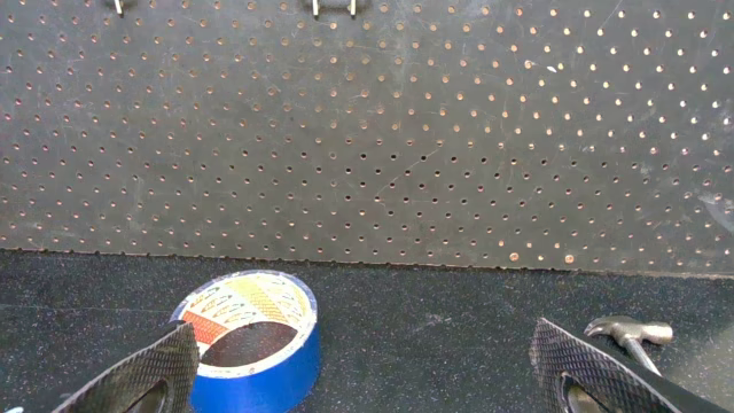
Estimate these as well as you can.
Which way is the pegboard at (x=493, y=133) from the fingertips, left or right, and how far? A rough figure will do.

103 millimeters right.

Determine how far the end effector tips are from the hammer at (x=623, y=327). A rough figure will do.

264 millimeters.

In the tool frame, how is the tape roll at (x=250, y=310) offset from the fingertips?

90 millimeters left / 127 millimeters down / 139 millimeters forward.

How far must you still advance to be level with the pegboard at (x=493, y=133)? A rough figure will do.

237 millimeters.

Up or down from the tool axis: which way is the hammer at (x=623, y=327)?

Down.

